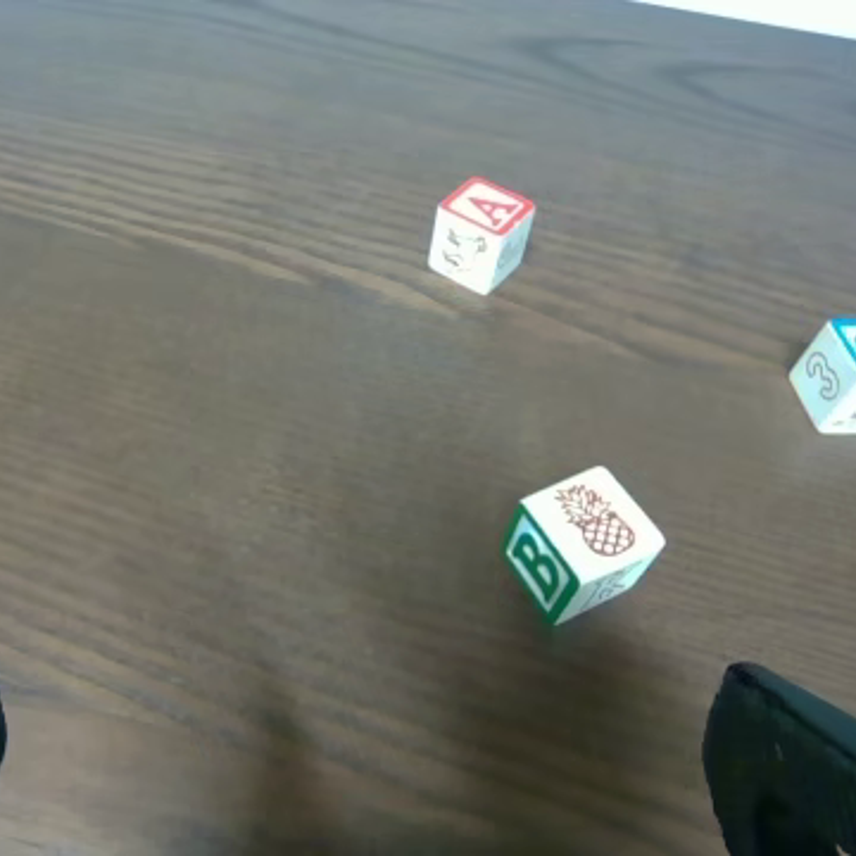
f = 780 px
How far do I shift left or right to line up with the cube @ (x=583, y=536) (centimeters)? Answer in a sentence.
The arm's lateral step to align the jaws with the cube @ (x=583, y=536) is 6.5 centimetres to the right.
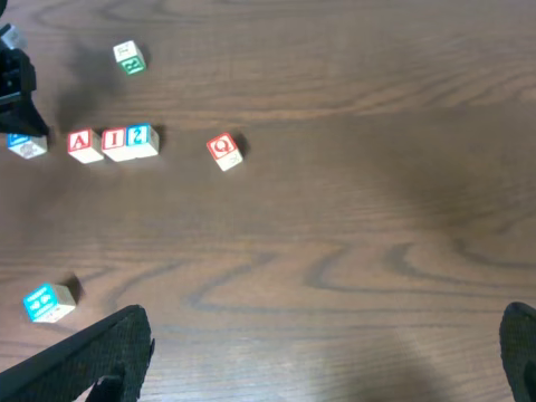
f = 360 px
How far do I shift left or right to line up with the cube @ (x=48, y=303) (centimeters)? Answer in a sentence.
The arm's lateral step to align the jaws with the cube @ (x=48, y=303) is 29.4 centimetres to the left.
